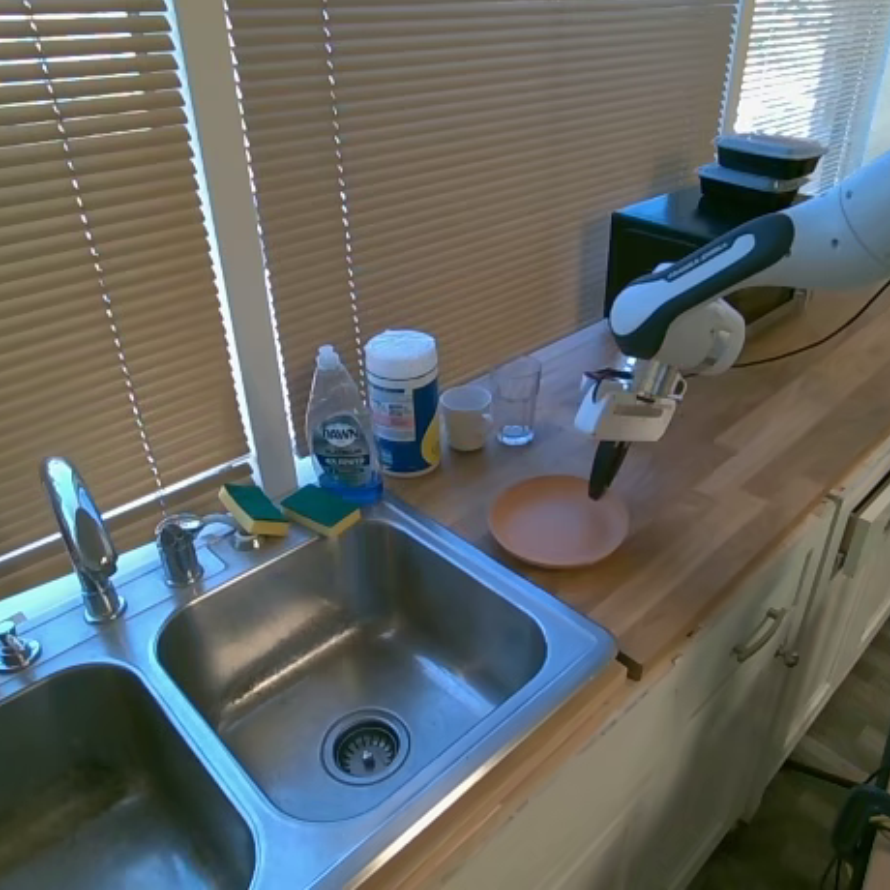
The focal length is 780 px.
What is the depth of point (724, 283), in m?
0.837
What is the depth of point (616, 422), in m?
1.059
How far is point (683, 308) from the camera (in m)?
0.881
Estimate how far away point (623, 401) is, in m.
1.051
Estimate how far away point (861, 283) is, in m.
0.798
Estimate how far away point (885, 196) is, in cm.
72.5
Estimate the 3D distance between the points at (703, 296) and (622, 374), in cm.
20.6
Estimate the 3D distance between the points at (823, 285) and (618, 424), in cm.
33.6
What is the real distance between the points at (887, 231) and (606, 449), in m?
0.471
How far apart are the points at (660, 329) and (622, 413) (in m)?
0.180
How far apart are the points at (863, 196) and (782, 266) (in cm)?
9.6
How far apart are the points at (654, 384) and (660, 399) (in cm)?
6.2
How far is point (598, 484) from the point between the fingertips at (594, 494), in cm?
2.3
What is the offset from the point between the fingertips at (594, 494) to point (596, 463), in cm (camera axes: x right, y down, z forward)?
0.0, -4.6, -1.9
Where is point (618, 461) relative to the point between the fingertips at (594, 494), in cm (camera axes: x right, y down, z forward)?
3.1, -4.9, -1.5
